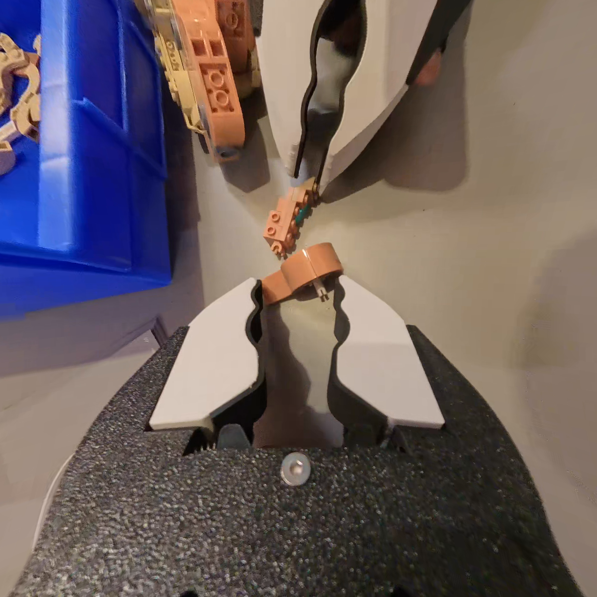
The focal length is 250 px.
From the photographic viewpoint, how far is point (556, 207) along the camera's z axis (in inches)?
5.37

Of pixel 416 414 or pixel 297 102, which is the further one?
pixel 297 102

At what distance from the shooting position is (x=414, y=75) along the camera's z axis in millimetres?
105

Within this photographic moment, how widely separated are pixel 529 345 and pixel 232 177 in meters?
0.198

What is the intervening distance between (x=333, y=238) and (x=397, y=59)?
0.081m

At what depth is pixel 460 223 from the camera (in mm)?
143

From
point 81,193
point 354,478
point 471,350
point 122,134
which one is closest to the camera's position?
point 354,478

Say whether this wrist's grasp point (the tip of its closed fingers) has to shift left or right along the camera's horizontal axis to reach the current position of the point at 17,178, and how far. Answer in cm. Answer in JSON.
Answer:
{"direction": "left", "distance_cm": 17.5}

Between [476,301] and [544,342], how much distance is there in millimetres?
37

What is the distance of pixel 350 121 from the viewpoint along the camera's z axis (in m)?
0.116

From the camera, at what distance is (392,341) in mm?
85

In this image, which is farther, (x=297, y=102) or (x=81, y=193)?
(x=297, y=102)

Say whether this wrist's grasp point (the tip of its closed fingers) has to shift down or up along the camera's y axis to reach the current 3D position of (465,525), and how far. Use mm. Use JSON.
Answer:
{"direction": "down", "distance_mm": 48}

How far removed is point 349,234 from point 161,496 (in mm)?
141

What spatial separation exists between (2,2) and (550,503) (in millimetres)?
418

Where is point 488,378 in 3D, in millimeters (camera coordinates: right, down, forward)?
(99, 42, 130)

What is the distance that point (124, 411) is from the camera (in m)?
0.064

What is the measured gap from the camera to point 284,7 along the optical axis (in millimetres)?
97

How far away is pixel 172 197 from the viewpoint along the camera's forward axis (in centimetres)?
17.2

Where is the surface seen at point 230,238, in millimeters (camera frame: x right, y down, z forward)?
(-44, -39, 162)

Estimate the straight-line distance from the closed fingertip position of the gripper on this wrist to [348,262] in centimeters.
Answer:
3.3

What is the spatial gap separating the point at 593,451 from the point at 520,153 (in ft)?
0.519

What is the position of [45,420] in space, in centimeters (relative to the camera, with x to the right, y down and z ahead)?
(-16.1, 7.7, 15.9)

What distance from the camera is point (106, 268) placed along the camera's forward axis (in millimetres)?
98

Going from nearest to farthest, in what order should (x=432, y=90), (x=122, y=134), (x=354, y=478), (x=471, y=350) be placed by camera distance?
(x=354, y=478) < (x=122, y=134) < (x=471, y=350) < (x=432, y=90)

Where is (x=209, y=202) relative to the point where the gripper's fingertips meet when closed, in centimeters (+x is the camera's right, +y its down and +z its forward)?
(-5.9, -5.5, 2.3)

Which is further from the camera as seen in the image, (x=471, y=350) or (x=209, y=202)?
(x=209, y=202)
